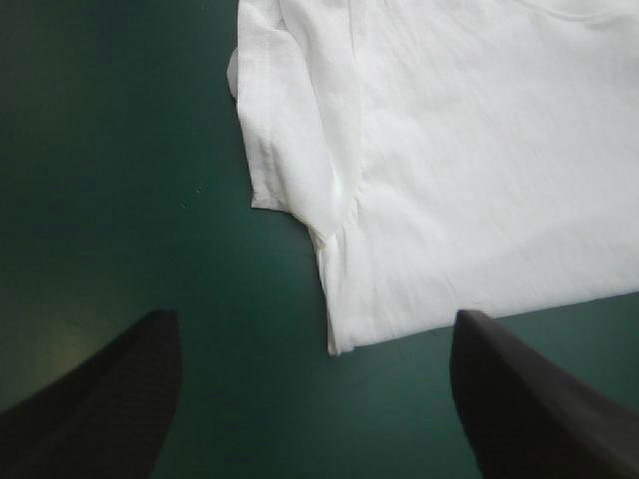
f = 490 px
At what distance from the camera does the surface at column 197, row 100 appear?
Answer: 0.338 metres
What's the range from the camera to the surface at column 626, row 292?
Answer: 0.327 metres
Tell me the distance between the camera and the surface at column 502, row 398.
Answer: 0.093 metres
Find the distance between the surface at column 233, row 248 and the camera.
Answer: 0.325 metres
How far off is the surface at column 257, row 247 from whoever took this picture?
Answer: 0.325 metres
How far away does the surface at column 436, row 172 sit from the point where this was shot?
Answer: 0.335 metres
the surface at column 287, row 29 further than 0.2 metres from cam
Answer: yes
